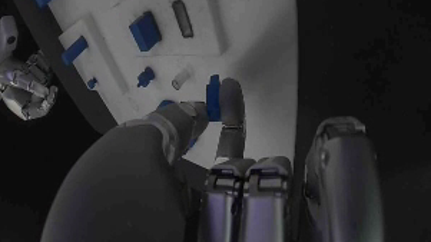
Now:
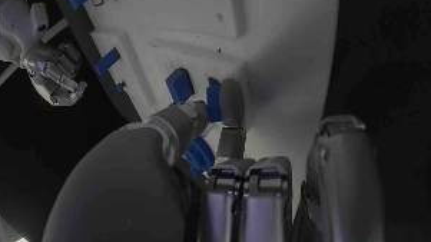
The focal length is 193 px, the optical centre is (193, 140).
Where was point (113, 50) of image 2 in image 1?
[80, 39]
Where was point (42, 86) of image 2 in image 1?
[13, 100]
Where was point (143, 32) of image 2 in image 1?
[107, 2]
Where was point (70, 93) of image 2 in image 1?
[42, 102]
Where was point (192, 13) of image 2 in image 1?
out of view
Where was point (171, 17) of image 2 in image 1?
out of view
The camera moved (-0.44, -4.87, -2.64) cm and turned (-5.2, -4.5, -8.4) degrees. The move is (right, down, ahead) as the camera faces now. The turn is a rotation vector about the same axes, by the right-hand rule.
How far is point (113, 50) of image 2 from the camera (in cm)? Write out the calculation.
Same point in image 1: (80, 39)
Lens distortion: too large to triangulate
Estimated depth ~ 24.6 cm
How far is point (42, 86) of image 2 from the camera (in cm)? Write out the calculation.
Same point in image 1: (13, 100)
Lens distortion: too large to triangulate
Estimated depth ~ 31.4 cm
